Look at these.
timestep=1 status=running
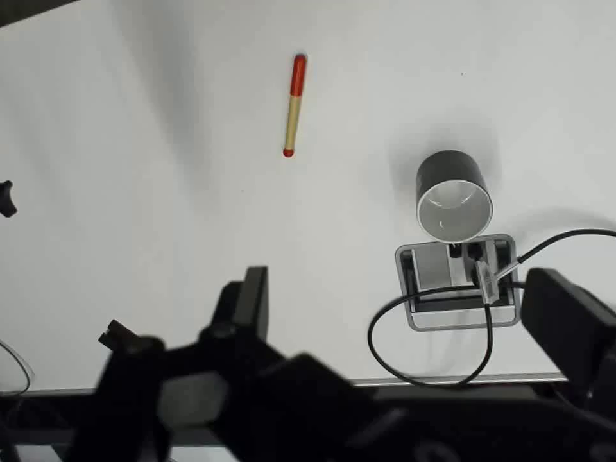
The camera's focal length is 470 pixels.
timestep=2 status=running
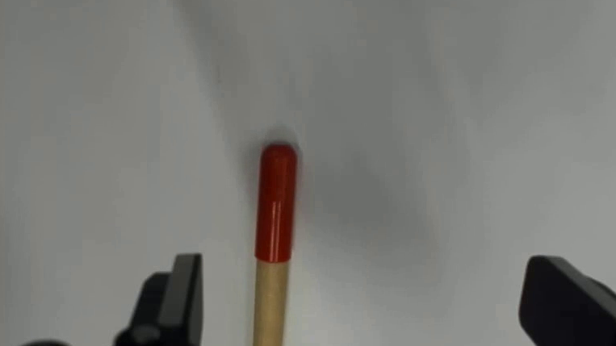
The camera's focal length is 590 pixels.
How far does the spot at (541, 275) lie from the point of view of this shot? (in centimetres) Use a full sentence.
The spot at (541, 275) appears at a camera distance of 15.8 centimeters.

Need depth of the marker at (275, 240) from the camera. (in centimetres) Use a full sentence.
Judging by eye, the marker at (275, 240) is 23.8 centimeters from the camera.

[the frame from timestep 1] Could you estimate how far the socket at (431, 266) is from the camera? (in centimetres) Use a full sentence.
The range from the camera to the socket at (431, 266) is 69.2 centimeters.

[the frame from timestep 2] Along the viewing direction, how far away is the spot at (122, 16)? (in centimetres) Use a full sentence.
The camera is separated from the spot at (122, 16) by 24.6 centimeters.

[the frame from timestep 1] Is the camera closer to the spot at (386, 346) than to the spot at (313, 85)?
No.

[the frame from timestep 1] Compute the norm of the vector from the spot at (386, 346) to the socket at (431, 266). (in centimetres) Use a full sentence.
The vector from the spot at (386, 346) to the socket at (431, 266) has a length of 17.9 centimeters.

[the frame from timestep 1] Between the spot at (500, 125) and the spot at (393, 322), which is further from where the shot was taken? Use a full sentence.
Of the spot at (393, 322) and the spot at (500, 125), the camera is farther from the spot at (393, 322).

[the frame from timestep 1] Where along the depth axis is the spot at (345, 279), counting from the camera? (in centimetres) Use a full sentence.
Judging by eye, the spot at (345, 279) is 74.3 centimeters from the camera.

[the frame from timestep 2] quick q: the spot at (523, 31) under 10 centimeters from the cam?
No.

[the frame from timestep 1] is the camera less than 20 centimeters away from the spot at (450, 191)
No.

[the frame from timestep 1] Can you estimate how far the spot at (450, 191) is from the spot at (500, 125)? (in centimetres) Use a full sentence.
The segment joining the spot at (500, 125) and the spot at (450, 191) has a length of 9.9 centimeters.

